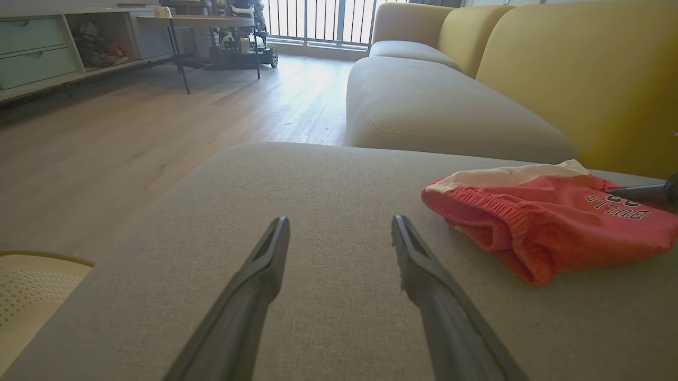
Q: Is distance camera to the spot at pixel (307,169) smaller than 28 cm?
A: no
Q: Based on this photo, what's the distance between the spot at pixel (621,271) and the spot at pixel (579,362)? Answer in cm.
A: 12.2
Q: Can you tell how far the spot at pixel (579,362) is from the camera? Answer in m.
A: 0.168
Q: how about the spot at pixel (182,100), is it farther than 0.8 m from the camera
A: yes
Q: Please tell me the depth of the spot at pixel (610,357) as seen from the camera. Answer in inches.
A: 6.7
